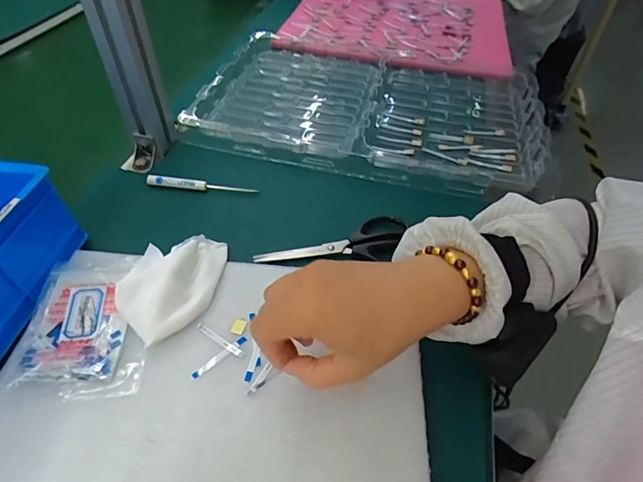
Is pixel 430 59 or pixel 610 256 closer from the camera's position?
pixel 610 256

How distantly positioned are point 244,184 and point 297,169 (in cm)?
7.1

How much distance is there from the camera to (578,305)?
0.349m

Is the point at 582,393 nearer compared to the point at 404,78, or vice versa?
the point at 582,393

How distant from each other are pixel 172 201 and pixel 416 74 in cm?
43.1

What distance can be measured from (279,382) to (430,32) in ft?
2.236

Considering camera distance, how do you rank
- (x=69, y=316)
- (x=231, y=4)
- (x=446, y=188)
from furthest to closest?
(x=231, y=4) → (x=446, y=188) → (x=69, y=316)

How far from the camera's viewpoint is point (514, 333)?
302 mm

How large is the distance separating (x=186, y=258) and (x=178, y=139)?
242 mm

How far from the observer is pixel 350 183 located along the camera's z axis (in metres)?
0.504

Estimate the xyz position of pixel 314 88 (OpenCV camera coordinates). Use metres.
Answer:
(-0.012, -0.240, 0.651)

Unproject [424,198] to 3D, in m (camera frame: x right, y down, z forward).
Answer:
(0.124, -0.051, 0.499)

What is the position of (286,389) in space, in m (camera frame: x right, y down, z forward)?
(-0.027, 0.115, 0.320)

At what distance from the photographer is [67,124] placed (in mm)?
702

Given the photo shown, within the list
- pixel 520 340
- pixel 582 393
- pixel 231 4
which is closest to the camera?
pixel 582 393

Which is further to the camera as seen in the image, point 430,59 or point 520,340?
point 430,59

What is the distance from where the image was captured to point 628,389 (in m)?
0.248

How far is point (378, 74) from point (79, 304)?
0.521 metres

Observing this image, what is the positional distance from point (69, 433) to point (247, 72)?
22.07 inches

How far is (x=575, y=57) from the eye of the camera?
4.751 ft

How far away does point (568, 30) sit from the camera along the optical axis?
126.7 cm

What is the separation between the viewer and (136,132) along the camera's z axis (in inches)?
20.07

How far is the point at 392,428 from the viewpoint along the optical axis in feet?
1.005
